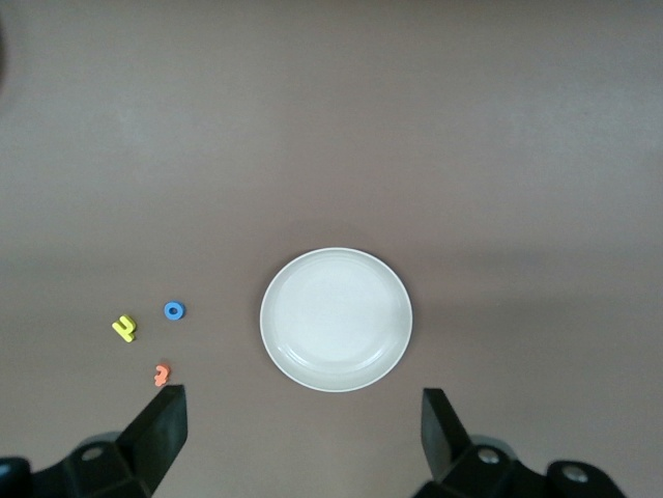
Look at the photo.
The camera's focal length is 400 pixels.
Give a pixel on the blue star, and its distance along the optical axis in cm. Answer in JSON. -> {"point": null, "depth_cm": null}
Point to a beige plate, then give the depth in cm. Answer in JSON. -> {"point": [337, 321], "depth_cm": 54.2}
